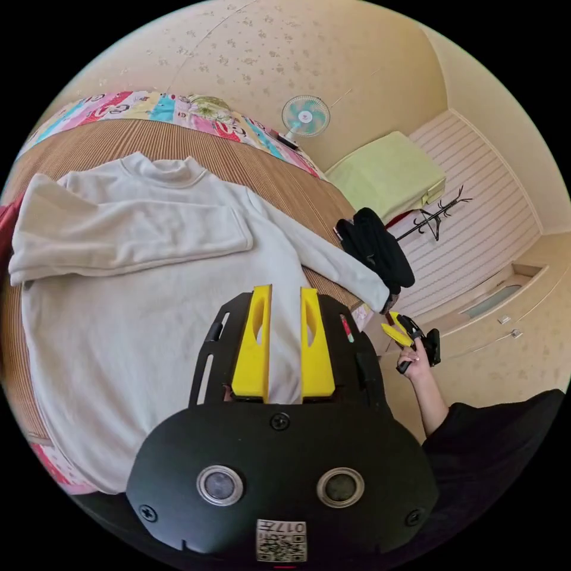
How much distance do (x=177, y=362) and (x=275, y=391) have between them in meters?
0.13

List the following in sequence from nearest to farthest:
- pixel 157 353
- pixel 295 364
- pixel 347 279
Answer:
pixel 157 353
pixel 295 364
pixel 347 279

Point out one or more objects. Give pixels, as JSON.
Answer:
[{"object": "white long sleeve", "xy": [148, 279]}, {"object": "woven bed mat", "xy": [119, 140]}]

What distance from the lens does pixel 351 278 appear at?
18.47 inches

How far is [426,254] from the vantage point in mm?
1848

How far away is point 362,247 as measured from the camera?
62.4cm

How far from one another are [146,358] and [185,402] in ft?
0.20

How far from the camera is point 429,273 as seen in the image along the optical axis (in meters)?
1.88

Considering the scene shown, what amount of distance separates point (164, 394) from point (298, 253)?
35.8 centimetres

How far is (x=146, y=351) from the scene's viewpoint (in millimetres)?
131

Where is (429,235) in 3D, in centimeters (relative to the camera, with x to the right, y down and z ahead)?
(194.9, -77.0, 174.5)

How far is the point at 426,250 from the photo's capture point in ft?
6.01

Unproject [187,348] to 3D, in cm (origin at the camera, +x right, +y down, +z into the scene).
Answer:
(-11.4, 6.5, 16.3)

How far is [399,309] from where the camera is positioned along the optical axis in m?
2.31

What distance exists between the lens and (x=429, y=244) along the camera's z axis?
177.6 centimetres

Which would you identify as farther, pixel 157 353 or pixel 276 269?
pixel 276 269

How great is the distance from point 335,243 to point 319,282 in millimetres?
299

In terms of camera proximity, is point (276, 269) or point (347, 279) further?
point (347, 279)
